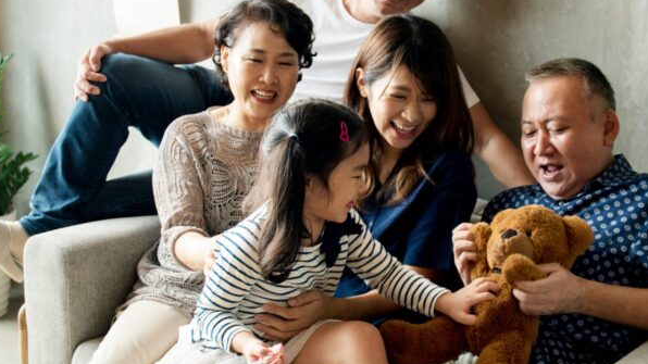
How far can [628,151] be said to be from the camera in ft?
7.42

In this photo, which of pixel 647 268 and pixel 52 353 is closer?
pixel 647 268

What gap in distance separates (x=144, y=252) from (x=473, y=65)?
103 cm

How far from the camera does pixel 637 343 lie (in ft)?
5.96

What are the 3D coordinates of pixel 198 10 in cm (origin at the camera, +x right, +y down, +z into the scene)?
(-44, -60, 319)

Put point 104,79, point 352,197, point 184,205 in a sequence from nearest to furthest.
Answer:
point 352,197
point 184,205
point 104,79

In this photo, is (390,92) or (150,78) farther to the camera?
(150,78)

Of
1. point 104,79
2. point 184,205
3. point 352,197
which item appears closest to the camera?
point 352,197

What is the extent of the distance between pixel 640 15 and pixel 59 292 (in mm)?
1567

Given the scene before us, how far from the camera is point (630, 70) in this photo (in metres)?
2.22

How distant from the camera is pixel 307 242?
5.77ft

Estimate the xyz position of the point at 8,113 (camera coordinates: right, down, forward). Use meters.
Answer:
(-1.38, -0.30, 4.05)

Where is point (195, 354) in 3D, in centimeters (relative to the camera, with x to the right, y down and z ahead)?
(-25, 33, 179)

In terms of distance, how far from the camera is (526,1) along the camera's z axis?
237 centimetres

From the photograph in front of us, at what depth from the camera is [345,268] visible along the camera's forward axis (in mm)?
1981

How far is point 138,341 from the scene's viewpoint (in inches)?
82.3

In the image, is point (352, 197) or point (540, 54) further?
point (540, 54)

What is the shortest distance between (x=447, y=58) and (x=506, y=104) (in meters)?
0.49

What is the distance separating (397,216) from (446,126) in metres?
0.24

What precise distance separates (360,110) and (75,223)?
0.99 m

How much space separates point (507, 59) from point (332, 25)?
527 mm

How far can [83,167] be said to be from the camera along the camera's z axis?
2.62 metres

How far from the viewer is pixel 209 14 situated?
3.15 m
